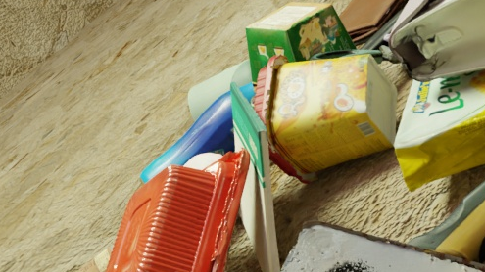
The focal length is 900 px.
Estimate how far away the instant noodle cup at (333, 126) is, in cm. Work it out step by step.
Edges: (254, 105), (396, 105)
Actual size ~ 14.7 cm
Size in pixels = 396 - 254 = 142 px
Depth = focal length * actual size / size in pixels = 900 * 14.7 / 142 = 93.2 cm
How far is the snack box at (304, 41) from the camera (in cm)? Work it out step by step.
Edges: (247, 49), (341, 21)
Actual size ~ 11.8 cm
Size in pixels = sqrt((341 - 247)**2 + (49 - 21)**2) = 98 px
Depth = focal length * actual size / size in pixels = 900 * 11.8 / 98 = 108.4 cm
